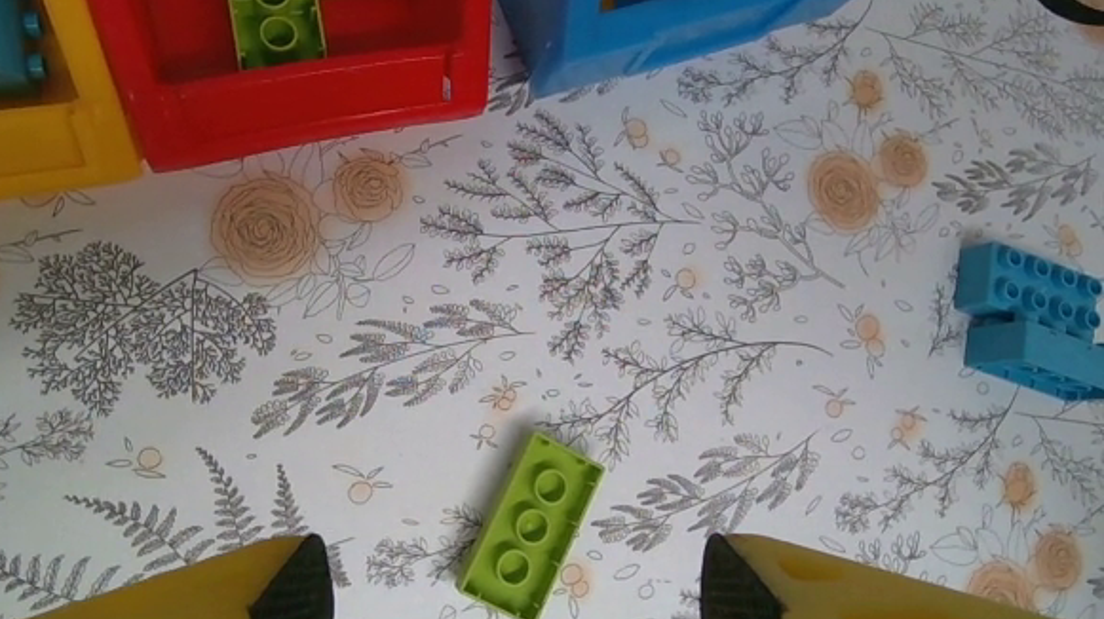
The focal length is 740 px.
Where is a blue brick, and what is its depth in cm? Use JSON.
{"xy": [1009, 283], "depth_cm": 33.7}
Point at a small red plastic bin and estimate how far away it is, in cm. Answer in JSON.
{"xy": [405, 61], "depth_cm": 25.5}
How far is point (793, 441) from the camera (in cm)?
31.9
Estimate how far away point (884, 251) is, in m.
0.348
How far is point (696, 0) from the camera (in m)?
0.276
